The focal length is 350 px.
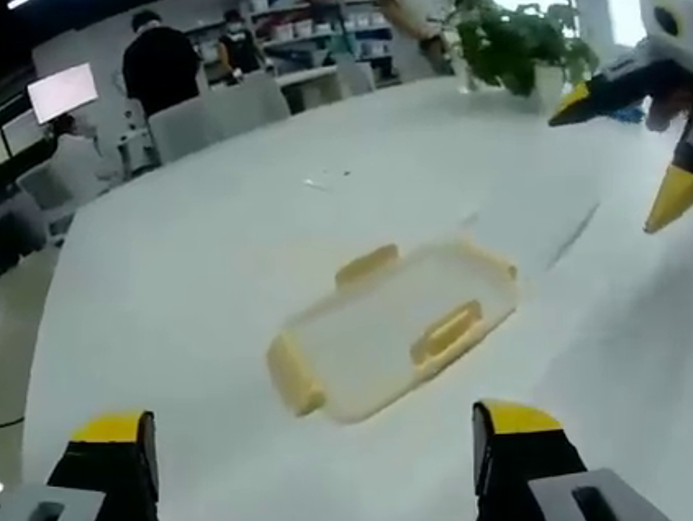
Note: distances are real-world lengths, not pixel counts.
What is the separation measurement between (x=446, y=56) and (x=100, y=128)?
426.5cm

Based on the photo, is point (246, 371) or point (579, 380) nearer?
point (579, 380)

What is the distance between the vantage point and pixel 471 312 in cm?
21.4

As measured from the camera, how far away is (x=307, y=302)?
0.968 ft

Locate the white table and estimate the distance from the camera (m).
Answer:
(189, 284), 0.347 m

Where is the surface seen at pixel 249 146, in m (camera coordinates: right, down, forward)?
(-0.235, -0.281, 0.800)

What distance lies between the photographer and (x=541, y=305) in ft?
0.79

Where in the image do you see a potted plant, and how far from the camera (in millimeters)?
(516, 38), 579 millimeters

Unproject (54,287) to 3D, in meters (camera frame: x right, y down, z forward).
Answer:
(-0.456, 0.047, 0.404)

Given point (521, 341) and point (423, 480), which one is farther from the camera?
point (521, 341)

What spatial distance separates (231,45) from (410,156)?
12.584ft

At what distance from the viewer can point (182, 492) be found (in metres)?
0.16

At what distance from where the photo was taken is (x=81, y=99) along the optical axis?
1.90 meters

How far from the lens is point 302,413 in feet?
0.68

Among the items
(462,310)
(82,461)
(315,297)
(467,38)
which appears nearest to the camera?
(82,461)

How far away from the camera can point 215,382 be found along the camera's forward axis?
236mm

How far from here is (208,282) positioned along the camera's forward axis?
34.5 cm

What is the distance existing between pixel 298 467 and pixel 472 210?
0.31 m

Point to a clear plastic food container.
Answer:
(392, 335)

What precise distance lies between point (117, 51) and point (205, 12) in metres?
1.41
